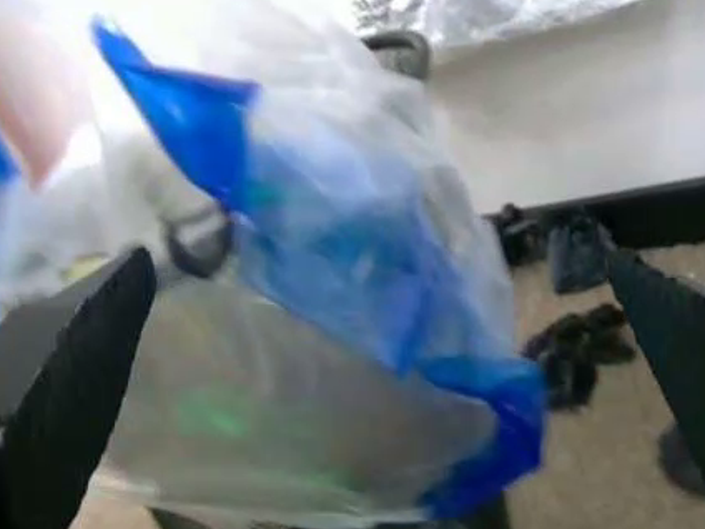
Prompt: Find the depth of the spot at pixel x=591, y=381. Report lengths in inches. Reply in plain English.
Response: About 18.0 inches from the camera.

Prompt: what depth is the spot at pixel x=667, y=215 at
Report lengths in inches. Reply in plain English.
Response: 20.4 inches from the camera.

Prompt: Tell me the distance between the camera and the spot at pixel x=659, y=333. Report lengths in inches. Reply in plain English.
Response: The depth is 4.3 inches.

Prompt: closer to camera: the spot at pixel x=581, y=230 or the spot at pixel x=622, y=506? Reply in plain English.
Response: The spot at pixel x=622, y=506, it seems.

Prompt: Could you check if the spot at pixel x=606, y=365 is closer to the camera than 30 inches?
Response: Yes

